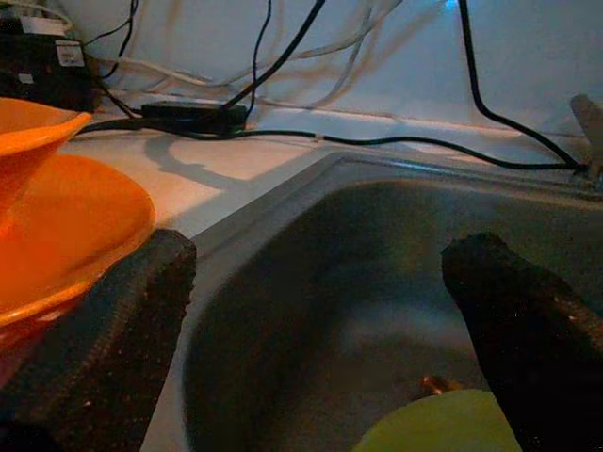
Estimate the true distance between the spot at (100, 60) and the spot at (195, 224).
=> 46.7 centimetres
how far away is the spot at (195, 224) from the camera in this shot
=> 23.6 centimetres
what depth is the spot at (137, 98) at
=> 55.6 centimetres
